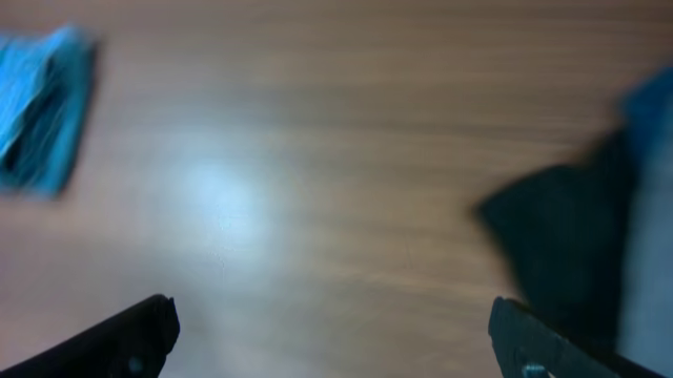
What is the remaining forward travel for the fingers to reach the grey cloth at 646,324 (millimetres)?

Approx. 116 millimetres

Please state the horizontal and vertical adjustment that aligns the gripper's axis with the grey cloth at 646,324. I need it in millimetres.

231 millimetres to the right, 125 millimetres down

